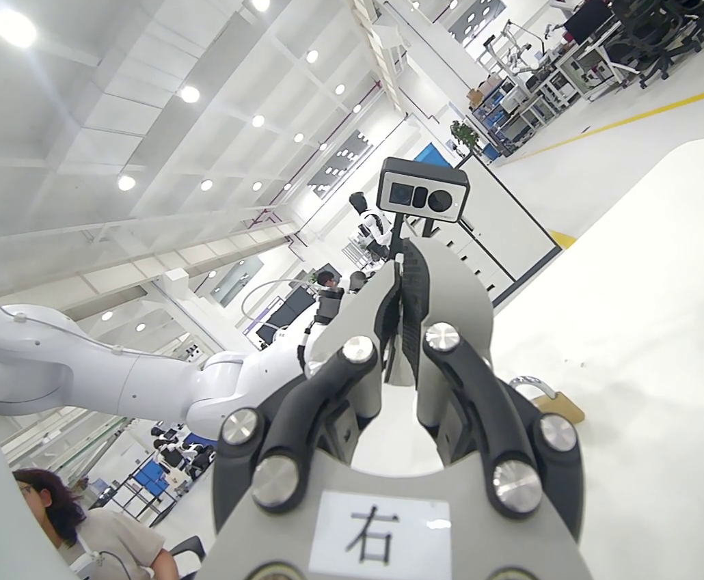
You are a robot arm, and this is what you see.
depth gap the spot at pixel column 647, row 57 vs the spot at pixel column 640, row 143: 0.7m
foreground pick, the spot at pixel column 269, row 201 vs the spot at pixel column 611, row 300: the spot at pixel column 611, row 300
Euclidean the spot at pixel column 627, row 339–the spot at pixel column 640, row 143: 2.9m
measured distance the spot at pixel column 647, row 57 to the spot at pixel column 625, row 143: 1.6m
direct distance the spot at pixel column 677, row 3–the spot at pixel column 611, row 300: 4.5m
